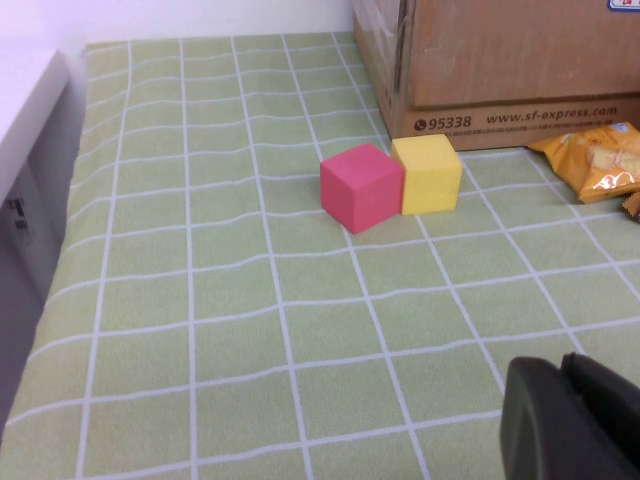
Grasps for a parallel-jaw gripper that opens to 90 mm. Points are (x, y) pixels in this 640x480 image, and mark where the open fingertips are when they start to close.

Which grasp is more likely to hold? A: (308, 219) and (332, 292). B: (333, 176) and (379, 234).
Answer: B

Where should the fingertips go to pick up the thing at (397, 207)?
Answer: [[328, 218], [462, 197]]

